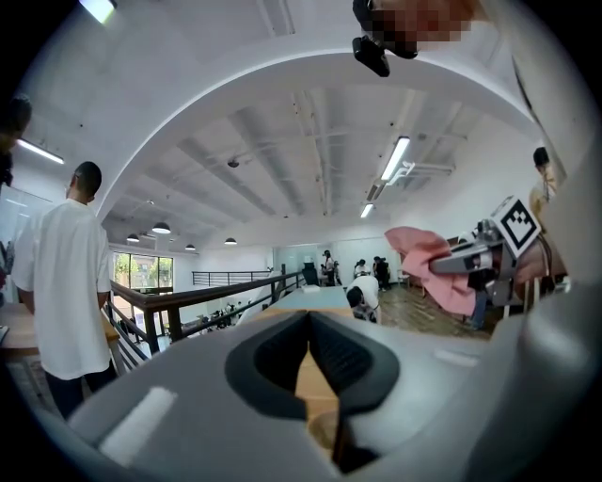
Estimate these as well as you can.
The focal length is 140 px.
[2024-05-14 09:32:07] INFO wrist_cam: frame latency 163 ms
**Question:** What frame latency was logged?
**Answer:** The logged frame latency was 163 ms.

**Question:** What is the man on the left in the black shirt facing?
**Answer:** The man standing on the left is wearing a white shirt, not a black one, and he is facing away from the camera.

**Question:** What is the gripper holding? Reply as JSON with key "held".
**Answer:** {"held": null}

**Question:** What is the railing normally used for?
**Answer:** Stopping people from falling

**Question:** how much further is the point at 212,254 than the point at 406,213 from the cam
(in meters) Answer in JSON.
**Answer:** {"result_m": 1.98}

